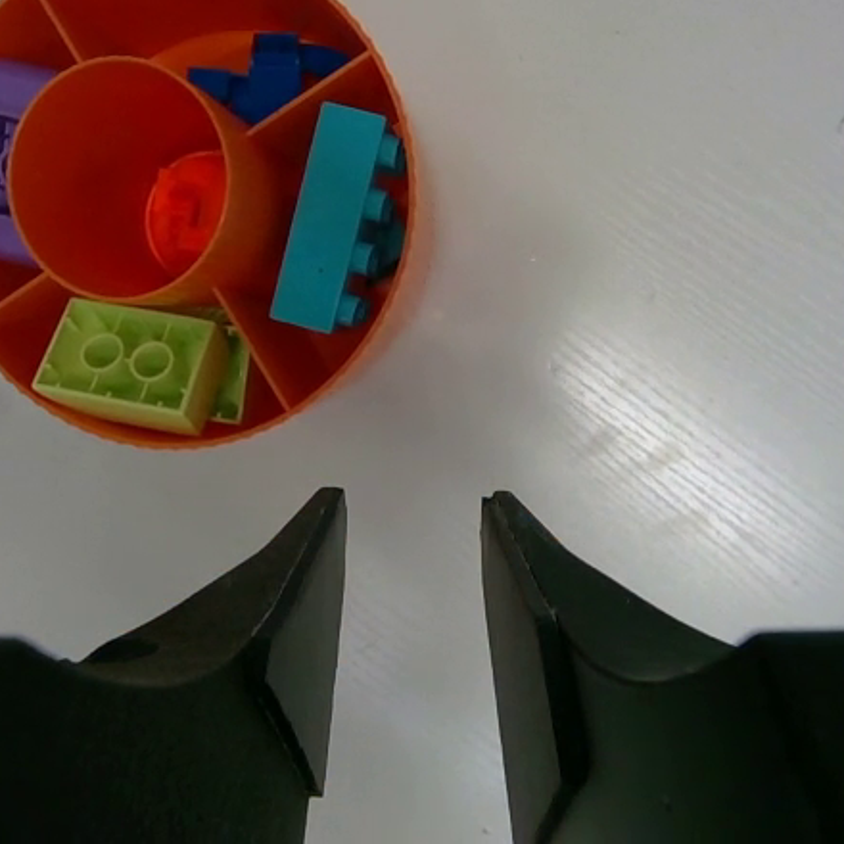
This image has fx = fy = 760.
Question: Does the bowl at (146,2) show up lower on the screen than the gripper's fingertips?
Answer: No.

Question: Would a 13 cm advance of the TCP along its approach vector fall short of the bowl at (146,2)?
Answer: Yes.

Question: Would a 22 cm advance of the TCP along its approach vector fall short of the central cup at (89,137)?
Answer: No.

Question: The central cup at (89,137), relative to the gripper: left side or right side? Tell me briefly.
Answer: Confirmed: left.

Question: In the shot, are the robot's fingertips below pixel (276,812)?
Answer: No.

